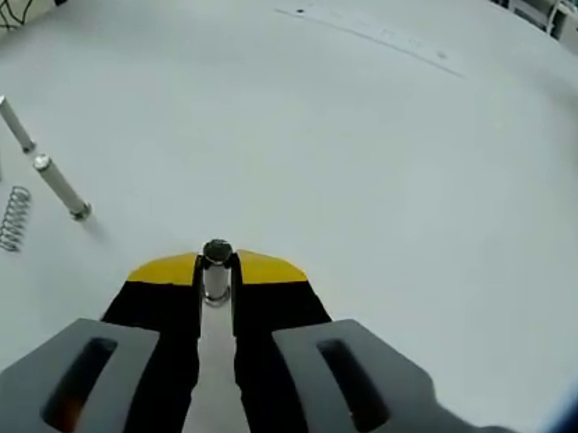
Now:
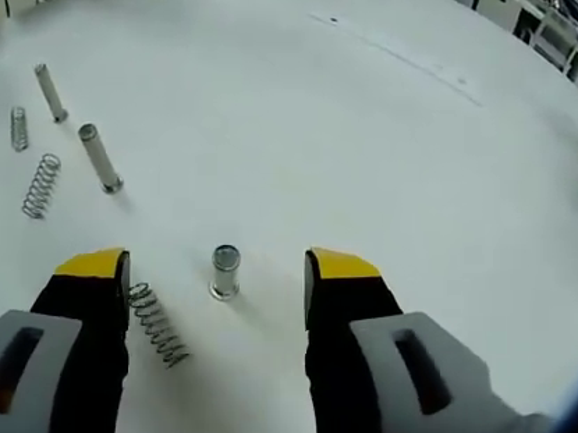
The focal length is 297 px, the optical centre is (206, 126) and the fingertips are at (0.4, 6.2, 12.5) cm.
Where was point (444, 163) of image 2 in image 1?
[435, 142]
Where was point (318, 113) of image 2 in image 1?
[293, 109]
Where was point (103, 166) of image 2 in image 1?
[67, 194]
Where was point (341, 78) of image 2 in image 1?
[315, 69]
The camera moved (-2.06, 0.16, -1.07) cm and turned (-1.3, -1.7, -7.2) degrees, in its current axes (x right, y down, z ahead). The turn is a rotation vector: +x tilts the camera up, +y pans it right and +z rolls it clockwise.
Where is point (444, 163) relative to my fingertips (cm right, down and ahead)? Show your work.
Same point in image 1: (435, 142)
Lens distortion: too large to triangulate
Depth ≈ 20.4 cm
Right of the camera ≈ 21.7 cm
Down from the camera ≈ 3.4 cm
From the fingertips = (right, down, depth) - fingertips = (21.7, 3.4, 20.4) - (0.4, 6.2, 12.5) = (21.3, -2.8, 7.9) cm
Would the fingertips close on that exact spot? no
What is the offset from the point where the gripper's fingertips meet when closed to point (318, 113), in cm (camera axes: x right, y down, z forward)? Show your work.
Same point in image 1: (293, 109)
Lens distortion: too large to triangulate
Depth ≈ 25.5 cm
Right of the camera ≈ 10.1 cm
Down from the camera ≈ -1.1 cm
From the fingertips = (right, down, depth) - fingertips = (10.1, -1.1, 25.5) - (0.4, 6.2, 12.5) = (9.7, -7.3, 13.0) cm
Would the fingertips close on that exact spot? no
